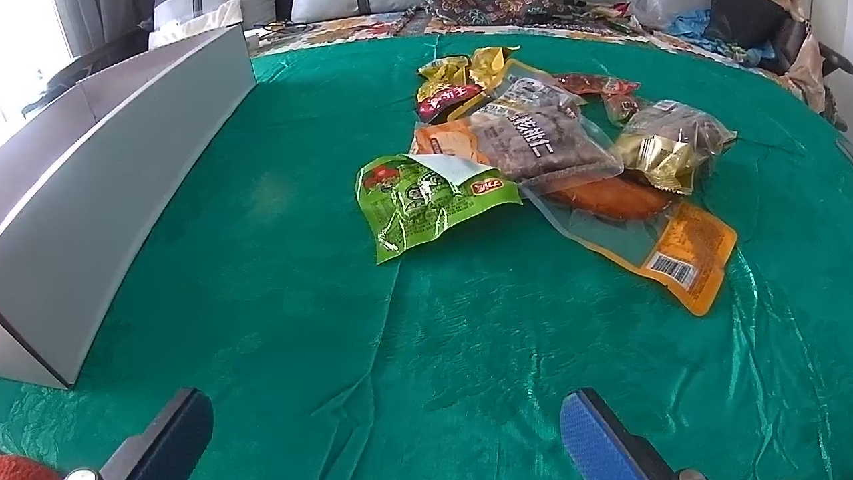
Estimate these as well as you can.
**Which sits further from the lens, the barcode at 680,272 or the green cloth?**
The barcode.

**The green packet — real length? Roughly is fine. Don't use digits.**
Seventy-eight millimetres.

**For the log: distance between the green packet at 413,196 and the barcode at 680,272? Roughly is fine. Don't use digits.**
One hundred sixty-four millimetres.

